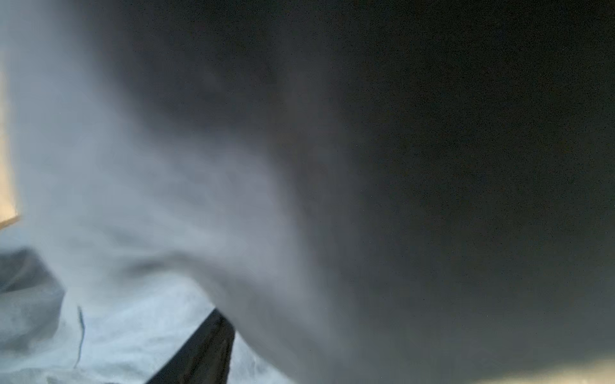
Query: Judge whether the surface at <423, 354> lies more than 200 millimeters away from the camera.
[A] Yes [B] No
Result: [B] No
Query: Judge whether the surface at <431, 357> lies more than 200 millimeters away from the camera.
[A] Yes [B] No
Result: [B] No
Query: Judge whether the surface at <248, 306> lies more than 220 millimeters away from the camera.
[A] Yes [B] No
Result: [B] No
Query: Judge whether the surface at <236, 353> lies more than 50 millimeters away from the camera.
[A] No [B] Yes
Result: [B] Yes
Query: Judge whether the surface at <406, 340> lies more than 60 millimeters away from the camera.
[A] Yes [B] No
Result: [A] Yes
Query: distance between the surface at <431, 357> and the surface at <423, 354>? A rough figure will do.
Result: 4 millimeters
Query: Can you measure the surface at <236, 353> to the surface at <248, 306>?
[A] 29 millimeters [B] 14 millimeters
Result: [A] 29 millimeters
